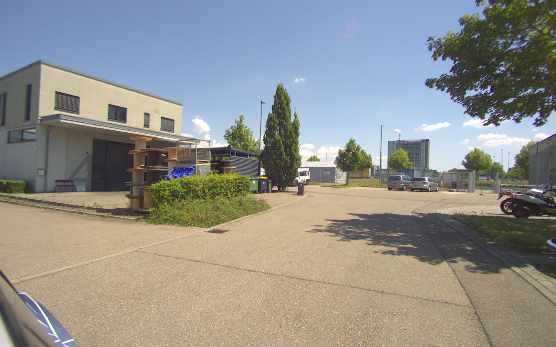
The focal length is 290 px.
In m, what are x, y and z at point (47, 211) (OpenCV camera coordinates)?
(-9.64, 1.63, 12.33)

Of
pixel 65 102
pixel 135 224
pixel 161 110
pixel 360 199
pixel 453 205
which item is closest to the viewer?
pixel 135 224

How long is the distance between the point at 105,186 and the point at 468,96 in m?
25.9

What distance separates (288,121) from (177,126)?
1285 centimetres

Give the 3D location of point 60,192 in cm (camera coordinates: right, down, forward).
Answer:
(-1585, 145, 2146)

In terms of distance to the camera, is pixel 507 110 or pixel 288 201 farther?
pixel 288 201

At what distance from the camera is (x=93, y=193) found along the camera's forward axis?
22.0 meters

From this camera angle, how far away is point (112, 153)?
25104 mm

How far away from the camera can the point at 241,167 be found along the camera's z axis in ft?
74.4

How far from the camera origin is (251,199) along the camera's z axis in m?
12.6

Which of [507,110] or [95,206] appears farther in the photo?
[95,206]

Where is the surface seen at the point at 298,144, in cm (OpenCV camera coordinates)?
(216, -242, 2537)

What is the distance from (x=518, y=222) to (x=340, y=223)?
509 cm

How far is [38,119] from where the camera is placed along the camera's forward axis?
20098 mm

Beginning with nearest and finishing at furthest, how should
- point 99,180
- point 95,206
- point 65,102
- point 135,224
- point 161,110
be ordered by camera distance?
point 135,224
point 95,206
point 65,102
point 99,180
point 161,110

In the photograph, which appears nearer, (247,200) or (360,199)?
(247,200)

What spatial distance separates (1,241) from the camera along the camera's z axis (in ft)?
20.9

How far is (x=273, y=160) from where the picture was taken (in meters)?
24.2

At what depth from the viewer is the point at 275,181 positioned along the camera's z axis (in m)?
25.5

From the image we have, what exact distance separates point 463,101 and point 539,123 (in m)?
2.53

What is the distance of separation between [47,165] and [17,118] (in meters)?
5.11

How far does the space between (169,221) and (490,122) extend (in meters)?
10.8

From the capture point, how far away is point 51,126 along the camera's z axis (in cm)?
2062
